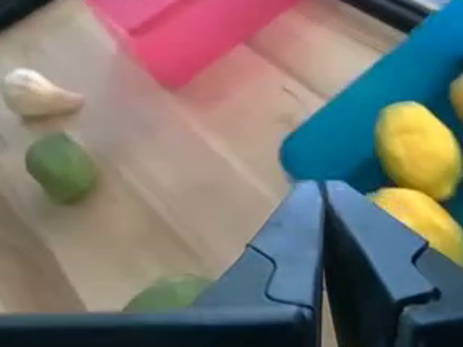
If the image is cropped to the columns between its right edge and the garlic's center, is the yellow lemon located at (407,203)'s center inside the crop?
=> Yes.
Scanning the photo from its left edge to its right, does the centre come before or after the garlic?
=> After.
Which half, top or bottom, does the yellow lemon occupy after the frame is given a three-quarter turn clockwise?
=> Top.
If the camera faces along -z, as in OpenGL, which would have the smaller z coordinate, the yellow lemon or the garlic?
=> The garlic.
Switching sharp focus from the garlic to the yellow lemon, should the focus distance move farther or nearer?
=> Nearer.
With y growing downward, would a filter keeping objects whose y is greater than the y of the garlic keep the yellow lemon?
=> Yes.
